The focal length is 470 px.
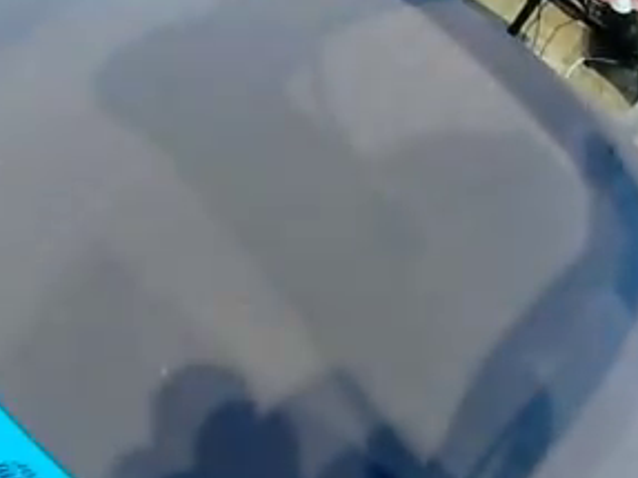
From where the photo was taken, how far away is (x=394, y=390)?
0.326 metres

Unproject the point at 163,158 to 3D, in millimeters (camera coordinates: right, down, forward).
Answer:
(-124, -69, 367)

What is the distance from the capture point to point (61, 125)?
365mm

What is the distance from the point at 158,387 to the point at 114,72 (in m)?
0.293

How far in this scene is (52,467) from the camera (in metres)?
0.245

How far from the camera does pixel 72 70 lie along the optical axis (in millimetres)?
392

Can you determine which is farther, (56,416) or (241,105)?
(241,105)

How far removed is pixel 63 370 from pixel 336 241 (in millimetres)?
226

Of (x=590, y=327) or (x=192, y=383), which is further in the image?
(x=590, y=327)

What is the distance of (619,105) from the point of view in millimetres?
1767

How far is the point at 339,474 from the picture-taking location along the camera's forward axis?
0.295 meters

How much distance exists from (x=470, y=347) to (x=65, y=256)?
321 mm

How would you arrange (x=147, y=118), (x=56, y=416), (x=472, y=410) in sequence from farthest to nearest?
1. (x=147, y=118)
2. (x=472, y=410)
3. (x=56, y=416)

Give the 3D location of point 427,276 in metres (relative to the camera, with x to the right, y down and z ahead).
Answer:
(0.086, 0.028, 0.366)

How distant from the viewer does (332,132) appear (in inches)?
15.90

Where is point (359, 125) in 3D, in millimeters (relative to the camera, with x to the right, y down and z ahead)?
(36, -102, 412)

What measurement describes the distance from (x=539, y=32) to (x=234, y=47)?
1928mm

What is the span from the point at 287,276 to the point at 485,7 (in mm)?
1943

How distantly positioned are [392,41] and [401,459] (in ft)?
1.319

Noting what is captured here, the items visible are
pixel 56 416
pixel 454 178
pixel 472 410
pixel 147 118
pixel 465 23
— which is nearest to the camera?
pixel 56 416

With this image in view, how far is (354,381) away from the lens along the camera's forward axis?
323mm

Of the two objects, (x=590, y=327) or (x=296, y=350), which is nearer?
(x=296, y=350)

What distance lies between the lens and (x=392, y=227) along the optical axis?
1.236ft
